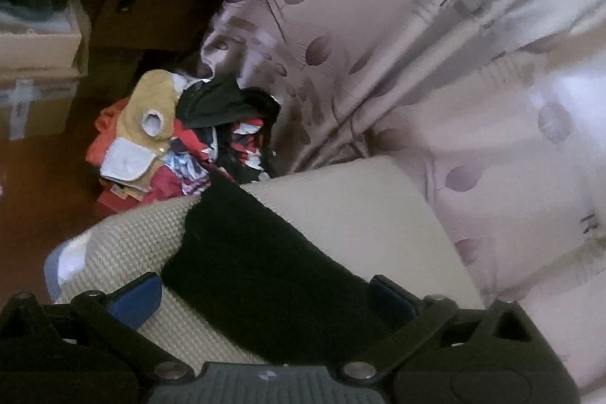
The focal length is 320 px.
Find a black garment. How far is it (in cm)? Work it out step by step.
Position in the image: (218, 102)
Edge pixels: (177, 102), (273, 99)
Size in pixels = sqrt((273 - 177)^2 + (102 - 99)^2) = 96 px
Real size ≈ 22.7 cm
Depth = focal length * real size / size in pixels = 320 * 22.7 / 96 = 75.7 cm
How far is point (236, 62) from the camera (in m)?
0.742
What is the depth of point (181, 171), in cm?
68.9
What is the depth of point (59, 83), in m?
0.591
